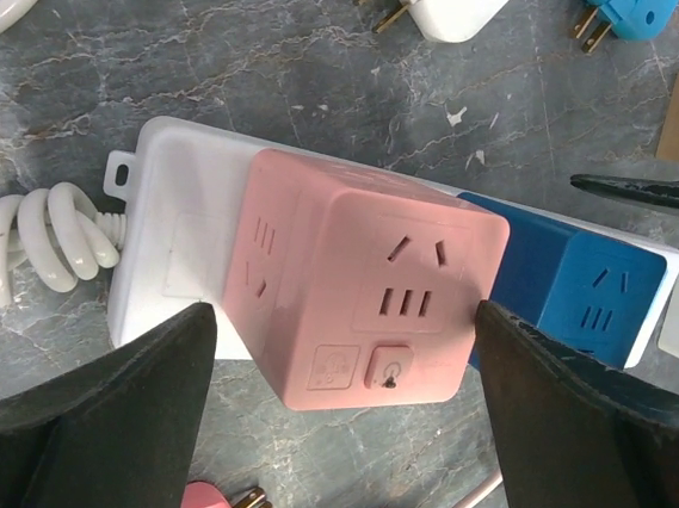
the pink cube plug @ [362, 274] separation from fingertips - 26 millimetres
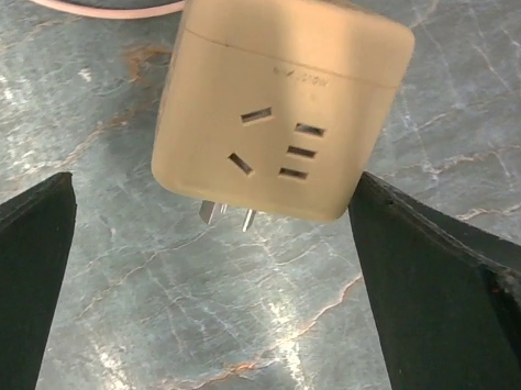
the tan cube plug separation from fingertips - 37 millimetres
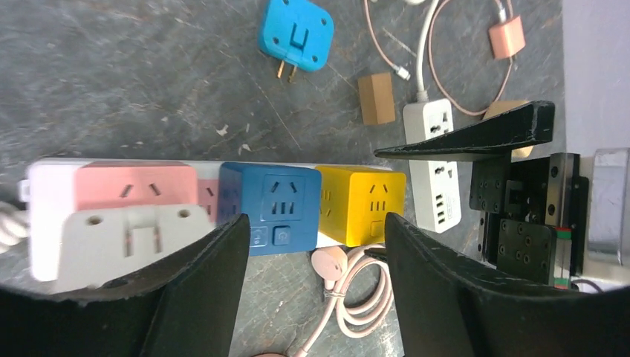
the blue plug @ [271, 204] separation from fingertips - 70 millimetres
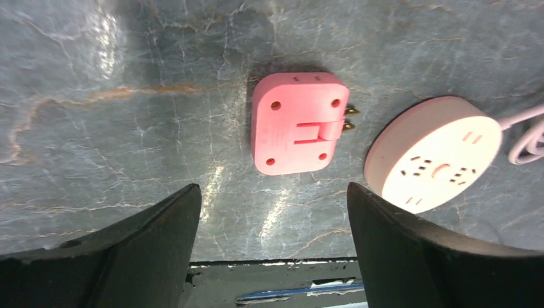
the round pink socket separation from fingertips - 125 millimetres
